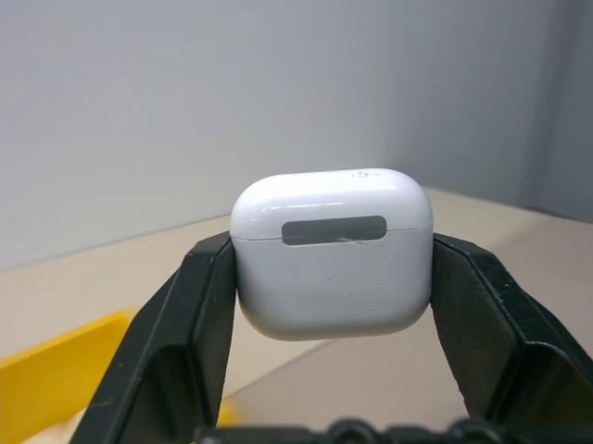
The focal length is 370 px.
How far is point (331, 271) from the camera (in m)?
0.086
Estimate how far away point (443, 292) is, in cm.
8.7
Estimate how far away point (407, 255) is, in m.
0.086
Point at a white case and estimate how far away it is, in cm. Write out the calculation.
Pixel: (332, 244)
Edges: (236, 261), (431, 247)
Apparent span = sqrt((431 - 236)**2 + (261 - 247)**2) = 196 px
Actual span ~ 4.7 cm
Depth = focal length * actual span / apparent span = 370 * 4.7 / 196 = 8.9 cm
